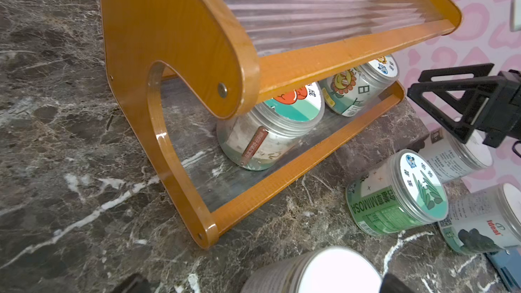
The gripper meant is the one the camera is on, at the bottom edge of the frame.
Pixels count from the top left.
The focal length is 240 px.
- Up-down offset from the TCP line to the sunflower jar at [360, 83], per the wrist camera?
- 0.6 inches up.
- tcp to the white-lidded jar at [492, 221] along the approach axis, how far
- 7.9 inches.
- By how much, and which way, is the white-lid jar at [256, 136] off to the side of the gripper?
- 0.2 inches left.
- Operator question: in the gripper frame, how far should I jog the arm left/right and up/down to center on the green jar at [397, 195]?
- 6.0 inches right / 2.9 inches down.
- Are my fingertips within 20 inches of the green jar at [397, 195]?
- Yep.
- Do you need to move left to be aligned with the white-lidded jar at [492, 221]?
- Nope.
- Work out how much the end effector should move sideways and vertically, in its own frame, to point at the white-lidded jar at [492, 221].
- 13.1 inches right / 6.0 inches down.
